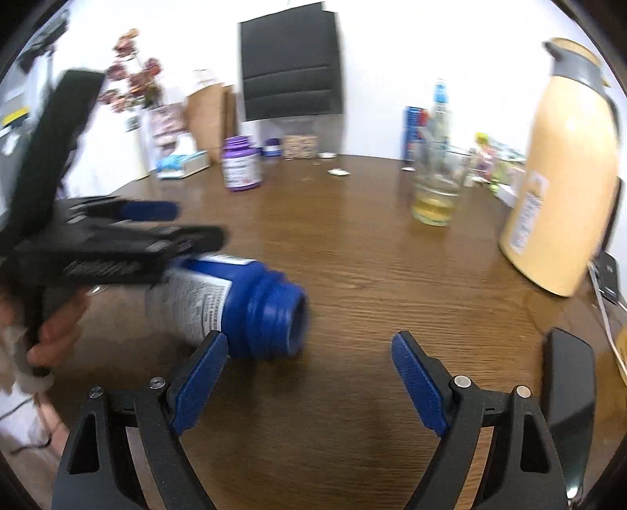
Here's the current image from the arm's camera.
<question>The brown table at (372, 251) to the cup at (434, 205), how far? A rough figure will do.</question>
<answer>Straight line: 13 centimeters.</answer>
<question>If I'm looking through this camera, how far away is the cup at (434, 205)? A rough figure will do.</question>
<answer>29 centimeters, roughly.</answer>
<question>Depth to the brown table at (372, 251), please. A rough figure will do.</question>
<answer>Estimated at 25 centimeters.</answer>
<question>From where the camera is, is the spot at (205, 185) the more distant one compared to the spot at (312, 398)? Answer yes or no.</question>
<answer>yes</answer>
